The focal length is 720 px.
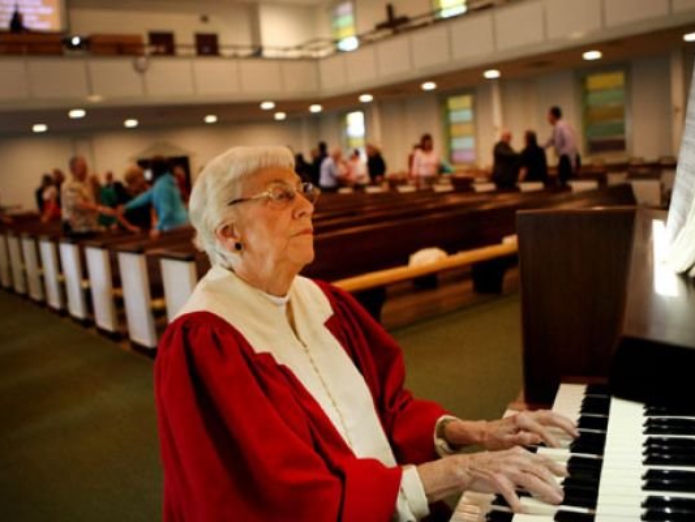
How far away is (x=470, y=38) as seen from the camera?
13.1 m

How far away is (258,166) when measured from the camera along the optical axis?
1.75 meters

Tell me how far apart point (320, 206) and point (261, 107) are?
31.1 feet

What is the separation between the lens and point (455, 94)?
727 inches

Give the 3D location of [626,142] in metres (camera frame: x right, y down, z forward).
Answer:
(5.95, -2.52, 15.36)

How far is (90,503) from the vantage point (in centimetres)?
321

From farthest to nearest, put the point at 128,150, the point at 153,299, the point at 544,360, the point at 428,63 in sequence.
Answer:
the point at 128,150
the point at 428,63
the point at 153,299
the point at 544,360

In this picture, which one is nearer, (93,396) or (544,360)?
(544,360)

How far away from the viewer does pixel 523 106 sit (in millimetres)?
16832

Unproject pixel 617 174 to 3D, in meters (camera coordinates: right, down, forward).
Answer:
(4.10, -1.32, 10.94)

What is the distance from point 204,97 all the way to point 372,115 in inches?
224

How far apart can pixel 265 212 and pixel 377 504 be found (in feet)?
2.39

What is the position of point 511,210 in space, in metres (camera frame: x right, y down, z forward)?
(1.65, -0.50, 7.22)

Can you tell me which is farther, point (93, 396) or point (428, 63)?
point (428, 63)

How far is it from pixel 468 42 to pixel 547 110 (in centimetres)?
408

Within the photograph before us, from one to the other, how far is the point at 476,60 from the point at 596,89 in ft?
13.1

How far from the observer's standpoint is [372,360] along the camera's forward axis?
1.97 metres

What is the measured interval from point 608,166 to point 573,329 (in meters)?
11.4

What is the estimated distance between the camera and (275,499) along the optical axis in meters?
1.42

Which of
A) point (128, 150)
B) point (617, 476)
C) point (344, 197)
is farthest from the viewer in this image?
point (128, 150)

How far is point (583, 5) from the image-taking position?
36.6 feet

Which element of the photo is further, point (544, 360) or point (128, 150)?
point (128, 150)

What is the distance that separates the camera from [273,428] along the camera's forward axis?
1456mm
